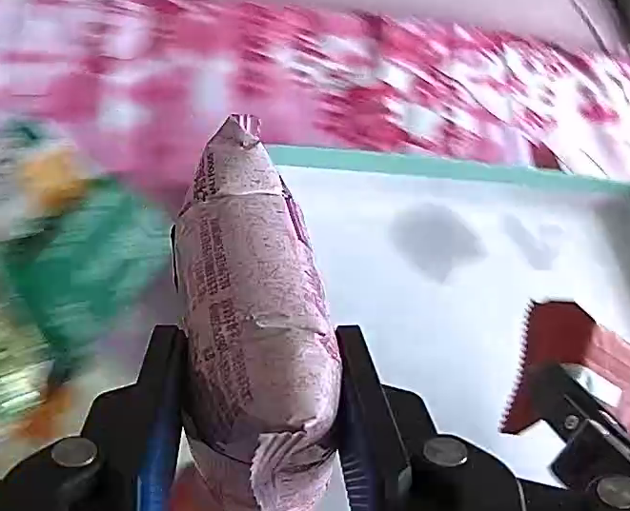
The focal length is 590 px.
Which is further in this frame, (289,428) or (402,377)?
(402,377)

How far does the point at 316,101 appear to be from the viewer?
0.337 metres

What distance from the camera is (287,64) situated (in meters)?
0.344

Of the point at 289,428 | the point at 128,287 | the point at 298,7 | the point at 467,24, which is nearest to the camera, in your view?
the point at 289,428

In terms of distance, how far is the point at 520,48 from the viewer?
1.450 ft

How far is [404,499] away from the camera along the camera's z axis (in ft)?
0.260

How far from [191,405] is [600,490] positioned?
0.249ft

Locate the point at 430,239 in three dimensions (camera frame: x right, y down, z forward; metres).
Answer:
(0.063, -0.008, 0.315)

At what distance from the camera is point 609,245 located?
36.3 centimetres

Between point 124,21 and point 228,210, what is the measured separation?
25.7 cm

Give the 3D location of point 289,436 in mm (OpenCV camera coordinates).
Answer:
(-4, 31, 96)

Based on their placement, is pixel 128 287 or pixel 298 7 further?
pixel 298 7

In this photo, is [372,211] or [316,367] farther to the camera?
[372,211]

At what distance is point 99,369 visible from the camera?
0.226 meters

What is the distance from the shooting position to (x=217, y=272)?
4.52 inches

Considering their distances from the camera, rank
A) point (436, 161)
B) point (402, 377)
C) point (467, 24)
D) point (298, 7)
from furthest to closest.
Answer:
point (467, 24)
point (298, 7)
point (436, 161)
point (402, 377)

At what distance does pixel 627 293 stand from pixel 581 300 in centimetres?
4.6

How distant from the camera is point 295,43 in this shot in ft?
1.171

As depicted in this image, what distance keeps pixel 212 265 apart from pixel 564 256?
28.9 centimetres

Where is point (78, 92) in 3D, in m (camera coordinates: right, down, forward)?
(-0.126, -0.086, 0.286)

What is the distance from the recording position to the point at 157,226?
0.775 ft

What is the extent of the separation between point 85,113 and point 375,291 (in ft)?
0.574

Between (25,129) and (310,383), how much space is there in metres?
0.208
